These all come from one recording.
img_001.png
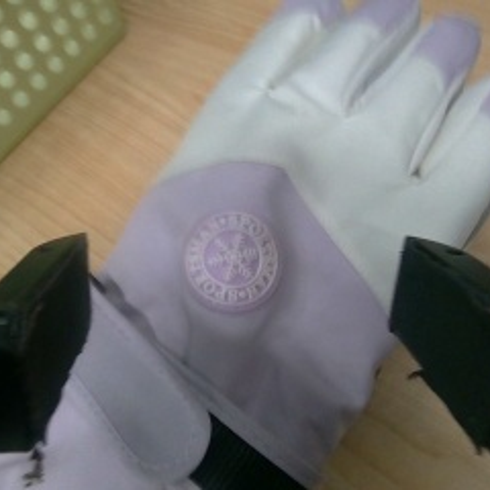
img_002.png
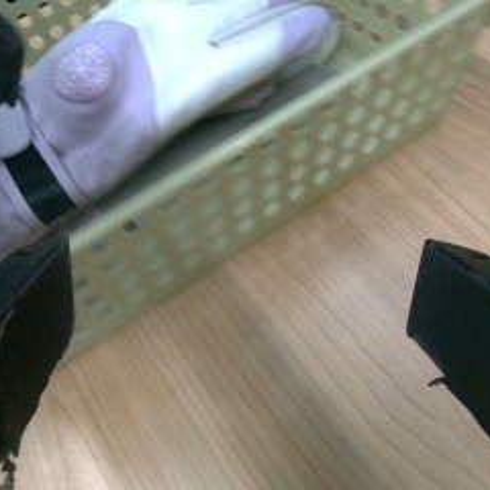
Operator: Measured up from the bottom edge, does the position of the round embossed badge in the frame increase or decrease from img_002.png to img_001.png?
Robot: decrease
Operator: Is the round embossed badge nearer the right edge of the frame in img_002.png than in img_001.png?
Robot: no
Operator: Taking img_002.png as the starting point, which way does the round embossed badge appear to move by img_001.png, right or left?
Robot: right
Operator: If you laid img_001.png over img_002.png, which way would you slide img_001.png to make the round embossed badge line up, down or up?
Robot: up
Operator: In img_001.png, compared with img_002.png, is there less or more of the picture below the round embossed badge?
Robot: less
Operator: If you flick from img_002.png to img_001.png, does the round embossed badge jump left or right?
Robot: right
